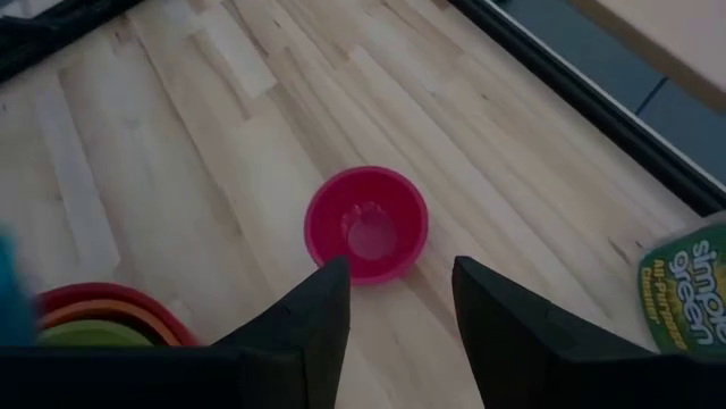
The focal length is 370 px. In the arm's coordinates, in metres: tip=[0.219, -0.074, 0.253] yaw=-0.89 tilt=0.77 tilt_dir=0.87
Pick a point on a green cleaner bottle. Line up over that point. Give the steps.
Green cleaner bottle: at (686, 289)
Going straight down, the gripper lands at: (427, 331)
Gap right in the image ≈ 0.189 m
Gap up in the image ≈ 0.023 m
Image right, in the arm's axes = (cos(yaw), sin(yaw)) = (cos(-0.89), sin(-0.89)) = (0.629, -0.777)
Image up, in the arm's axes = (-sin(yaw), cos(yaw)) = (0.777, 0.629)
Move = gap right × image right + gap up × image up = 0.189 × (0.629, -0.777) + 0.023 × (0.777, 0.629) = (0.137, -0.132) m
Target = tip + move = (0.219, -0.074) + (0.137, -0.132) = (0.356, -0.206) m
Length of the move = √(0.137² + (-0.132)²) = 0.190 m
Lined up to begin with (within 0.02 m)? 0.190 ≥ 0.02, so no
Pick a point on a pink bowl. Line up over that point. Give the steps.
Pink bowl: at (368, 225)
Going straight down, the gripper lands at: (427, 331)
Gap right in the image ≈ -0.054 m
Gap up in the image ≈ 0.104 m
Image right, in the arm's axes = (cos(yaw), sin(yaw)) = (cos(-0.89), sin(-0.89)) = (0.629, -0.777)
Image up, in the arm's axes = (-sin(yaw), cos(yaw)) = (0.777, 0.629)
Move = gap right × image right + gap up × image up = -0.054 × (0.629, -0.777) + 0.104 × (0.777, 0.629) = (0.047, 0.107) m
Target = tip + move = (0.219, -0.074) + (0.047, 0.107) = (0.266, 0.033) m
Length of the move = √(0.047² + 0.107²) = 0.117 m
Lined up to begin with (within 0.02 m)? 0.117 ≥ 0.02, so no
